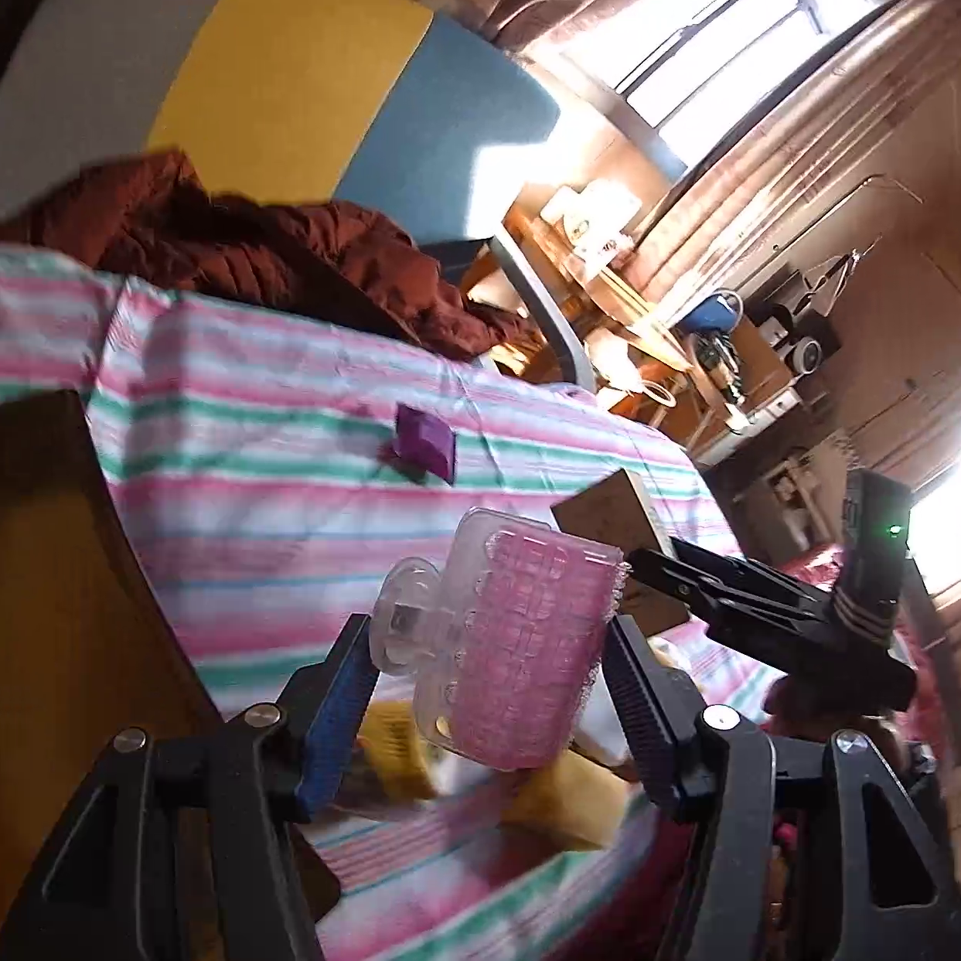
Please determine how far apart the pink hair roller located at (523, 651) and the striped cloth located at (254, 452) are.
I'd say 25.1 cm.
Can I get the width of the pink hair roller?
I'd estimate 5.7 cm.
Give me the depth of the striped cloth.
I'd estimate 28.6 cm.
